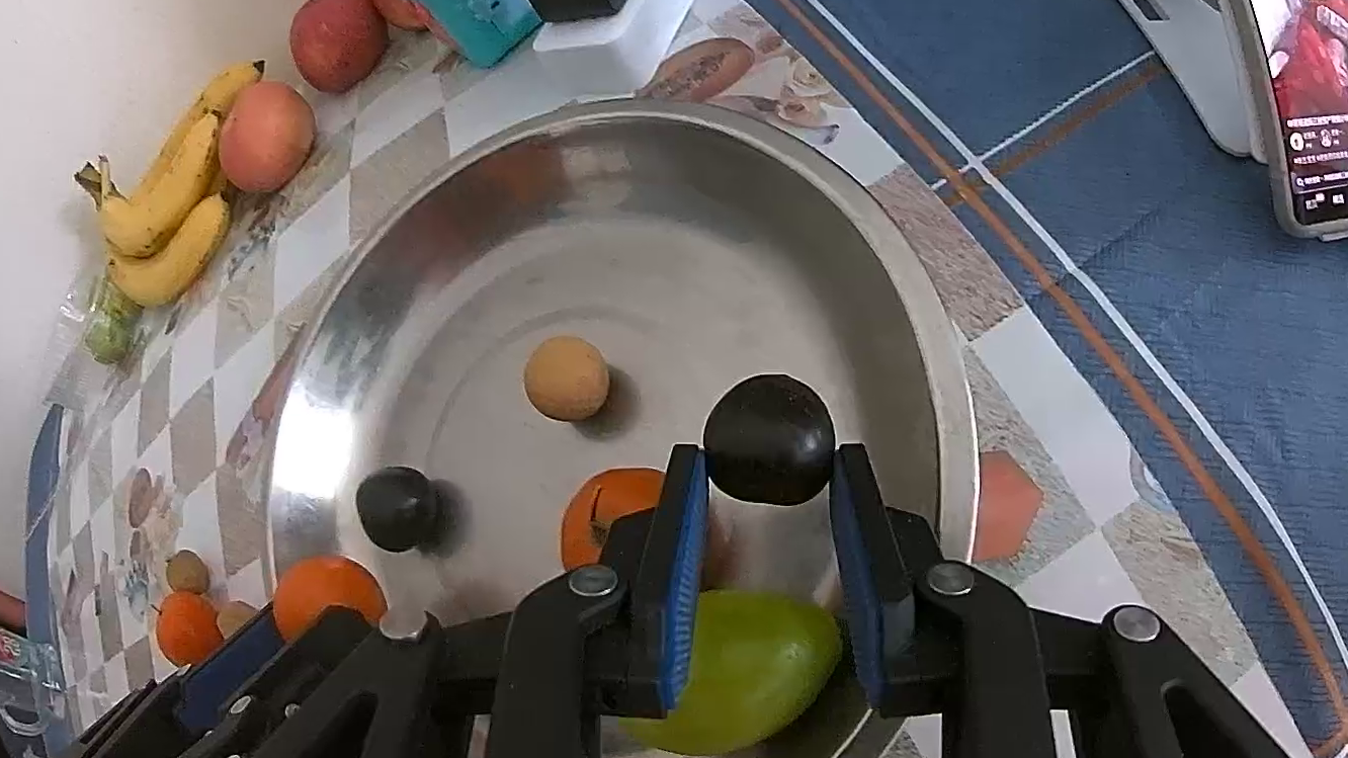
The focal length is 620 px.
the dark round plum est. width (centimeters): 2.6
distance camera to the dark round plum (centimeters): 11.7
